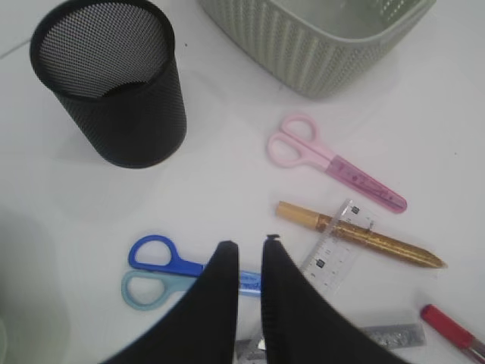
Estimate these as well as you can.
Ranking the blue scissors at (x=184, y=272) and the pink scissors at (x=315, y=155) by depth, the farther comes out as the pink scissors.
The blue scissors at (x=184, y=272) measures 4.2 cm across.
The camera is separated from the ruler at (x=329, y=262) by 27.5 cm.
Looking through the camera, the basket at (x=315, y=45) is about 25.1 cm away.
